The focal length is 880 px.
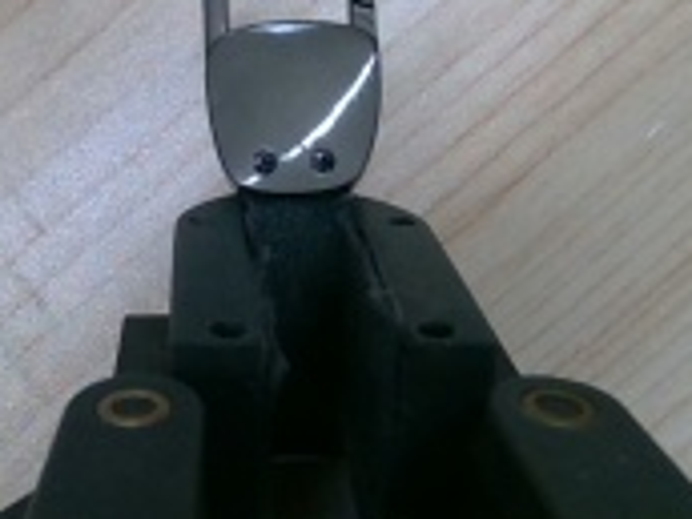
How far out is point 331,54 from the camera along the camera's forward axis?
0.320 feet

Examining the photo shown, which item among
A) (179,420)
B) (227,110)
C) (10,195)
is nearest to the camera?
(179,420)

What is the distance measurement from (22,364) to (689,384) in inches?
4.21

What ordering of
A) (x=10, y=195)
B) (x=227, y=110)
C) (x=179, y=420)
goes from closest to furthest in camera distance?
(x=179, y=420), (x=227, y=110), (x=10, y=195)

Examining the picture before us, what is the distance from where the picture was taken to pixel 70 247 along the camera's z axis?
13.7 cm

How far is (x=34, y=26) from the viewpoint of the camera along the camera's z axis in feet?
0.447

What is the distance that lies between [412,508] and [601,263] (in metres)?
0.076

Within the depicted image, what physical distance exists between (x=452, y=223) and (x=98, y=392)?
0.082 meters

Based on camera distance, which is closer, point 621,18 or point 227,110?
point 227,110

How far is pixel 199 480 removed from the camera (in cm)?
6.5

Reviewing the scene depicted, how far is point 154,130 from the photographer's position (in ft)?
0.456

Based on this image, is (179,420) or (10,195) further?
(10,195)

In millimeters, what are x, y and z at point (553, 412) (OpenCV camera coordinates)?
(17, 13, 78)

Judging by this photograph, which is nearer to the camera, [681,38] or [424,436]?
[424,436]

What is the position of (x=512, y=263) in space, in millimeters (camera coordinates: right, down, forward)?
(26, 0, 146)

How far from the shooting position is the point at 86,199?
0.451 feet

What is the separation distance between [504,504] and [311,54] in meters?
0.052

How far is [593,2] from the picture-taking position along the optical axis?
14.8 cm

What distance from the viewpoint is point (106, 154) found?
0.452ft

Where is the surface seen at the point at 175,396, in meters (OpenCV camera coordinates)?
(-0.015, 0.012, 0.075)

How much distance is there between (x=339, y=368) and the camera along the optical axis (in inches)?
4.14

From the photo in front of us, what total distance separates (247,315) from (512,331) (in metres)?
0.072
